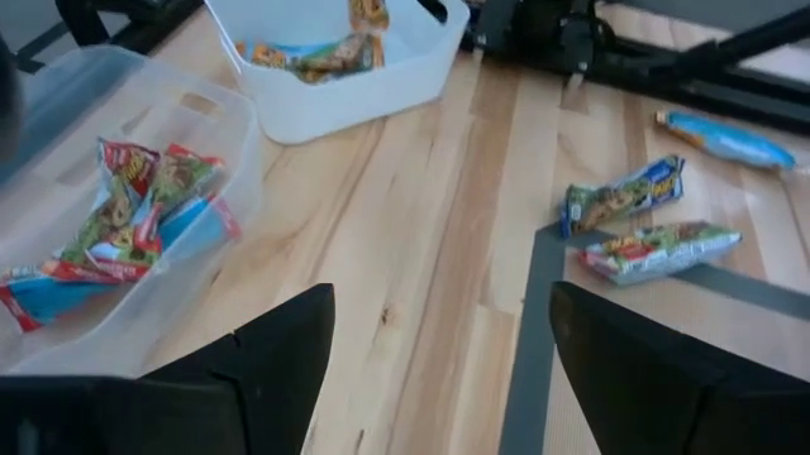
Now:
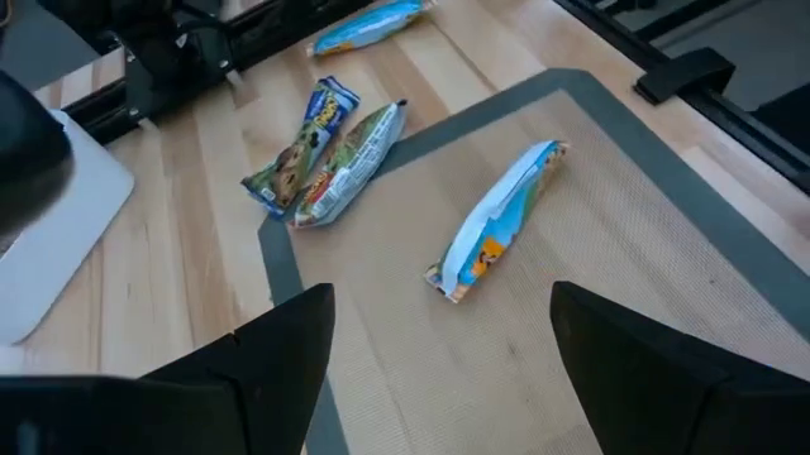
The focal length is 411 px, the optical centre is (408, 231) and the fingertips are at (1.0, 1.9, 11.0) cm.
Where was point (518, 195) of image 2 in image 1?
out of view
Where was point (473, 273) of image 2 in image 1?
out of view
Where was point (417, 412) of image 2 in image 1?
out of view
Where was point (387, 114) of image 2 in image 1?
[725, 238]
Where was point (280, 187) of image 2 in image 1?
[589, 216]
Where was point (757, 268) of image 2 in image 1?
out of view
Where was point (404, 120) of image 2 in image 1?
[725, 251]
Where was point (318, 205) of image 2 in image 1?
[630, 265]
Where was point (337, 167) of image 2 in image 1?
[659, 245]
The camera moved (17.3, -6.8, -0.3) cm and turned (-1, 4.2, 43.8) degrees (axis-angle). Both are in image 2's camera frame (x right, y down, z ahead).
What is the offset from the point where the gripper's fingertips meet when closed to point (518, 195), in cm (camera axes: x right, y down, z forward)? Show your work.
Match in image 1: out of view, so can't triangulate
Estimated depth ~ 26.7 cm
Right of the camera = (x - centre x) * depth / focal length = (518 - 408) * 26.7 / 411 = 7.1 cm
Down from the camera = (y - centre y) * depth / focal length = (195 - 231) * 26.7 / 411 = -2.3 cm
From the fingertips = (right, down, depth) - fingertips = (7.1, -2.3, 26.7) - (1.0, 1.9, 11.0) = (6.1, -4.2, 15.7) cm
Would the fingertips close on that exact spot? no
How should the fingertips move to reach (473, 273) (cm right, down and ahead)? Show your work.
Match in image 1: out of view, so can't triangulate
Estimated depth ~ 25.1 cm
Right of the camera = (x - centre x) * depth / focal length = (473 - 408) * 25.1 / 411 = 4.0 cm
Down from the camera = (y - centre y) * depth / focal length = (273 - 231) * 25.1 / 411 = 2.6 cm
From the fingertips = (right, down, depth) - fingertips = (4.0, 2.6, 25.1) - (1.0, 1.9, 11.0) = (3.0, 0.7, 14.1) cm
Would the fingertips close on that exact spot? no
